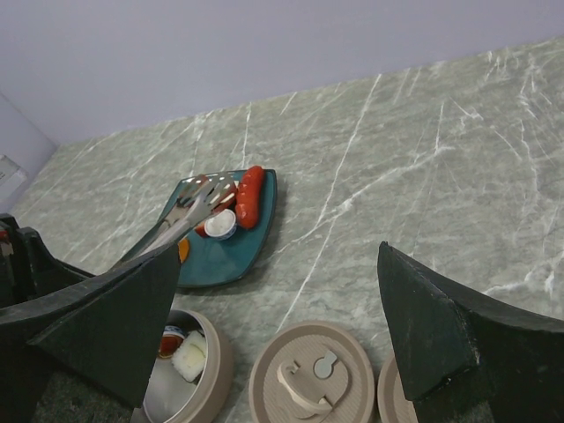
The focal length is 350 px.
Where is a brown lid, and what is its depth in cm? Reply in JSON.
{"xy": [312, 374], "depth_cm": 30.9}
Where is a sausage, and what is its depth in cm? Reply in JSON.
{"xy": [248, 198], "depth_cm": 44.9}
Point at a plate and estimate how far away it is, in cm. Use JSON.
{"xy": [214, 263], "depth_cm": 43.4}
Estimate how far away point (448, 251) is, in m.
0.35
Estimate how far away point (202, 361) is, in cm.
33.8
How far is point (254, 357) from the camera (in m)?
0.35
